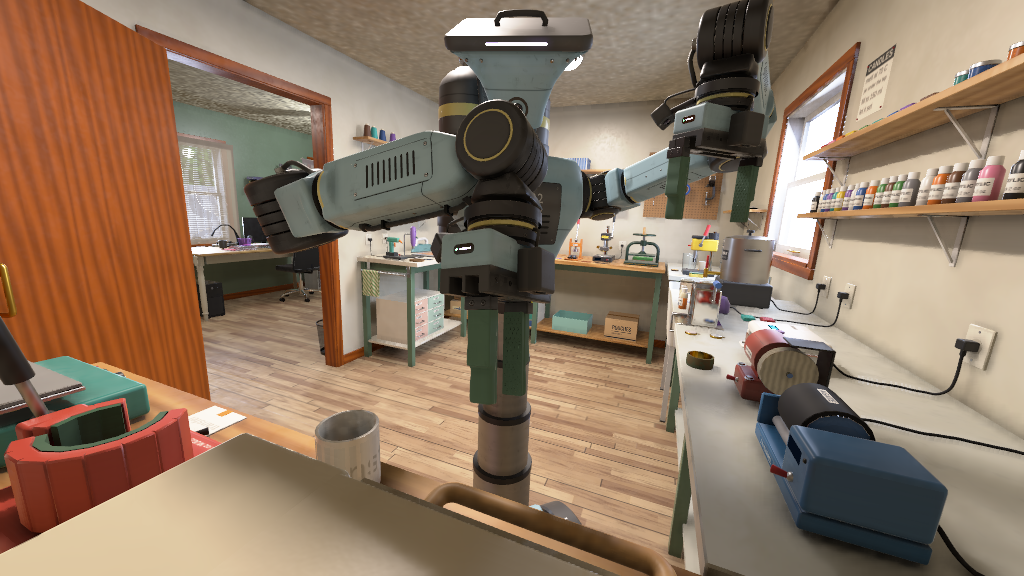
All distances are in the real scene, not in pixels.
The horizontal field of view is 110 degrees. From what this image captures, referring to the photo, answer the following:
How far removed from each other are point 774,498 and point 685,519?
3.520ft

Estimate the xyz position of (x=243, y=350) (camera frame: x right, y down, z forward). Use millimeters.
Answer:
(-2427, 565, 3294)

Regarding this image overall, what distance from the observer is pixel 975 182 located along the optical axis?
31.81 inches

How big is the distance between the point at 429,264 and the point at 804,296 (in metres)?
2.478

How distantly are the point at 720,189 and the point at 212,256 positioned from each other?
532.4 cm

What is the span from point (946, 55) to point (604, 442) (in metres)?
2.062

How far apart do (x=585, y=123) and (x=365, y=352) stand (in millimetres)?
3113

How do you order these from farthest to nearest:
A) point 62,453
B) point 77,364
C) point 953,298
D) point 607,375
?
point 607,375, point 953,298, point 77,364, point 62,453

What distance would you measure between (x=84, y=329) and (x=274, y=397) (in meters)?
1.251

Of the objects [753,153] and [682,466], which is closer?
[753,153]

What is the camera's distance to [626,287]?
3869 mm

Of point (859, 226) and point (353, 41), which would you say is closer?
point (859, 226)

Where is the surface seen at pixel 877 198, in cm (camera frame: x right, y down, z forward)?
(115.2, -28.2, 114.9)

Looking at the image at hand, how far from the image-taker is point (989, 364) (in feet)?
2.669

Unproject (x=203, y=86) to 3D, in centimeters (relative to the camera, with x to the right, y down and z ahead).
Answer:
(-310.1, -202.5, 366.3)

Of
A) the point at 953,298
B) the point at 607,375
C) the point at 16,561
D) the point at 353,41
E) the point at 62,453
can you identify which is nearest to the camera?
the point at 16,561

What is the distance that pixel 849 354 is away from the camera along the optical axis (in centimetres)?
117.3

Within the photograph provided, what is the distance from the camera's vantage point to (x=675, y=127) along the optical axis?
0.456m

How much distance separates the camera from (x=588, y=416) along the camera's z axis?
2.437 m

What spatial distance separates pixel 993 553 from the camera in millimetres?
458

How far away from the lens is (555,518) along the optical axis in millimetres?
252

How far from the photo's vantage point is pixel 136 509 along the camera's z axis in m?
0.217

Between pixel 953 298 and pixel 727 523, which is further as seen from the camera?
pixel 953 298
